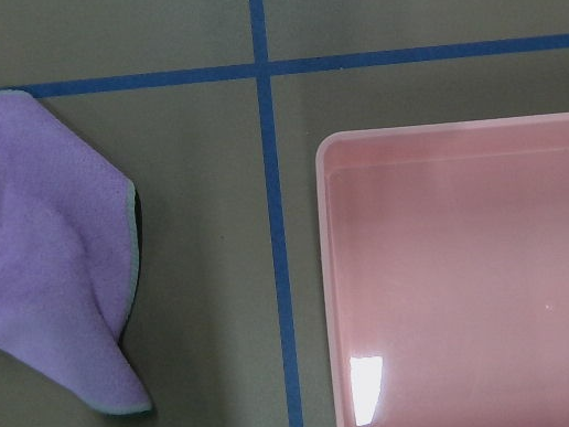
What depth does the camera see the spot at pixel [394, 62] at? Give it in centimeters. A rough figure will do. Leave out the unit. 37
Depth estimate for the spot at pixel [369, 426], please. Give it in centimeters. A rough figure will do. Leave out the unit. 36
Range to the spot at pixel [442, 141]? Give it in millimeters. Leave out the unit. 300
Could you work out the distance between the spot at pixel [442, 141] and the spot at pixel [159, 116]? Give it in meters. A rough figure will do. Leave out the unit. 0.20
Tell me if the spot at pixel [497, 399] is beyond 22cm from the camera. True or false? True.
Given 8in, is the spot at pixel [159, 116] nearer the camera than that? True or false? False.
